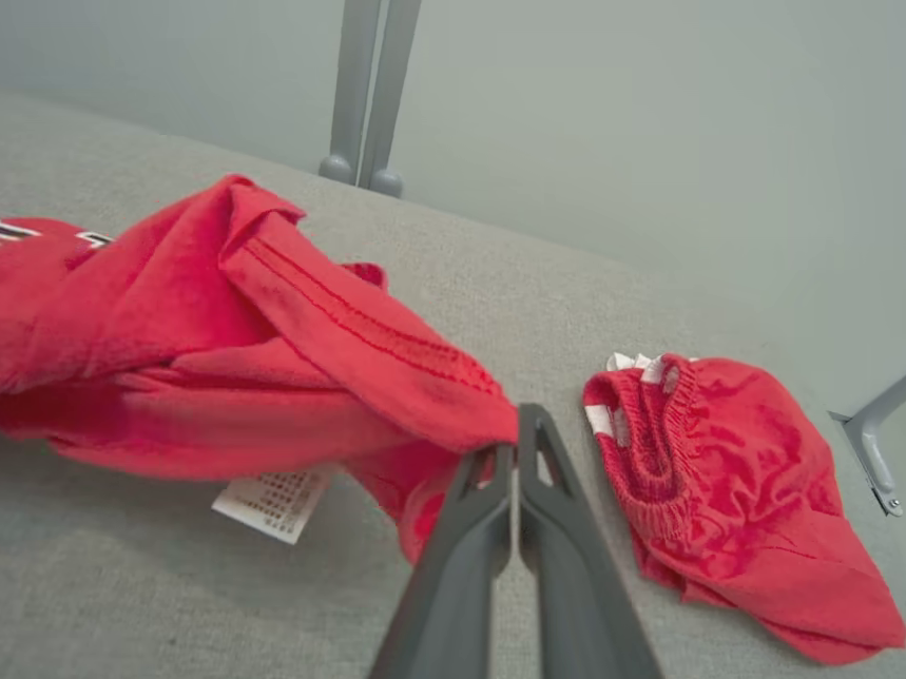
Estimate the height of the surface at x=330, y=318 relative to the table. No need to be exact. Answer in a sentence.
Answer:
It's 126 millimeters up.
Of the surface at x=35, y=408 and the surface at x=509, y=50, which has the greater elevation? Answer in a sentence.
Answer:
The surface at x=35, y=408 is higher.
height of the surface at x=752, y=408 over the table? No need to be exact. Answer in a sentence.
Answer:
It's 29 millimeters up.
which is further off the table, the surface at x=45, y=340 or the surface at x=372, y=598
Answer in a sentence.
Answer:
It's the surface at x=45, y=340.
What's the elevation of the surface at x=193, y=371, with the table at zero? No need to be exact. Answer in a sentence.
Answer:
Its height is 100 millimeters.
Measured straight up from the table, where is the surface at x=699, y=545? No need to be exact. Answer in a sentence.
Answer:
Its height is 38 millimeters.
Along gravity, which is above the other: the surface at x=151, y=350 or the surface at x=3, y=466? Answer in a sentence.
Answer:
It's the surface at x=151, y=350.
